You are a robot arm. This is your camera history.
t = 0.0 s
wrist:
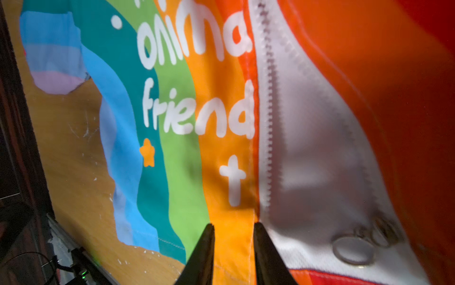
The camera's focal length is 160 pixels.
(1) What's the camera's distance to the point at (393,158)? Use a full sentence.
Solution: In this image, the depth of the point at (393,158) is roughly 7.0 cm.
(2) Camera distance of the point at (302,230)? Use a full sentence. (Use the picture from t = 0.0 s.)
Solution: The point at (302,230) sits 9.7 cm from the camera.
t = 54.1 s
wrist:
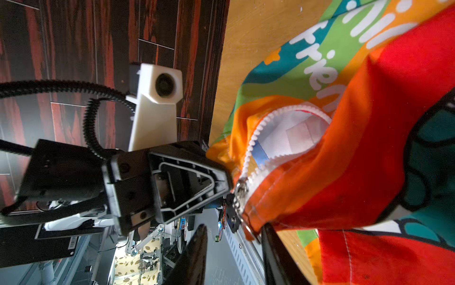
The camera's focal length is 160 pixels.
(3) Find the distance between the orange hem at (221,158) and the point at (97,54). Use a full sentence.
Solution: As the crow flies, the orange hem at (221,158) to the point at (97,54) is 60.8 cm.
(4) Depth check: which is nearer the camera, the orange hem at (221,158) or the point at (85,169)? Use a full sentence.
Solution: The nearer to the camera, of the orange hem at (221,158) and the point at (85,169), is the orange hem at (221,158).
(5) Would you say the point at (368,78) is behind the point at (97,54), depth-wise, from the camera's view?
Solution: no
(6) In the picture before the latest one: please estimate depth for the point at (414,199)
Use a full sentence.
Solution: The range from the camera to the point at (414,199) is 6.9 cm.
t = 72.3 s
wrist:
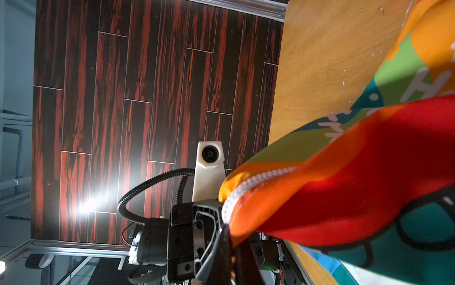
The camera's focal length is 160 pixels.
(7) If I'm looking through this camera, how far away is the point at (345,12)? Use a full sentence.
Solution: The estimated depth of the point at (345,12) from the camera is 29.2 cm.
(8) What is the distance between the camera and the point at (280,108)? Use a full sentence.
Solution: The point at (280,108) has a depth from the camera of 56.0 cm.
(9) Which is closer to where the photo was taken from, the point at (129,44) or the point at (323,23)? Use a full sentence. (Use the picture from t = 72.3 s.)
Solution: Comparing how far the point at (129,44) and the point at (323,23) are from the camera, the nearer is the point at (323,23).
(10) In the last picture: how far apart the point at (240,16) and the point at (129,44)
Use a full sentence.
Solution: The point at (129,44) lies at a distance from the point at (240,16) of about 47.1 cm.
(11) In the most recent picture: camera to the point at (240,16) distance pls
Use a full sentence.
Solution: From where the picture was taken, the point at (240,16) is about 67.2 cm away.
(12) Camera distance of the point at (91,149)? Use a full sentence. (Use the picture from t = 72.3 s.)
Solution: In camera coordinates, the point at (91,149) has a depth of 65.4 cm.
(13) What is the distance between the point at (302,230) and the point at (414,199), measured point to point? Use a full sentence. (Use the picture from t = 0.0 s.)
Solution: Going straight from the point at (302,230) to the point at (414,199) covers 5.3 cm.
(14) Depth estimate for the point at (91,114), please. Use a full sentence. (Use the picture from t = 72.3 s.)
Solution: The estimated depth of the point at (91,114) from the camera is 64.4 cm.
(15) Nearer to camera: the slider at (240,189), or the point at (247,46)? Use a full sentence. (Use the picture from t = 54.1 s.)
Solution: Measured from the camera, the closer of the slider at (240,189) and the point at (247,46) is the slider at (240,189).
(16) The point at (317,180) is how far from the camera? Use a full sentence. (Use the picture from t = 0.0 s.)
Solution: The distance from the camera to the point at (317,180) is 8.7 cm.
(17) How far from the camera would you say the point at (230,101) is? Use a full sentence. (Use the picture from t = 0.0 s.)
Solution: The point at (230,101) sits 9.6 cm from the camera.
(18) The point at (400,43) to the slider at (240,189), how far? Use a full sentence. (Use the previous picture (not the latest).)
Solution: distance from the point at (400,43) to the slider at (240,189) is roughly 12.5 cm
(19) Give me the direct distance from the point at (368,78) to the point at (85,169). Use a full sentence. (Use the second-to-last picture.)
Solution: As the crow flies, the point at (368,78) to the point at (85,169) is 26.2 cm.
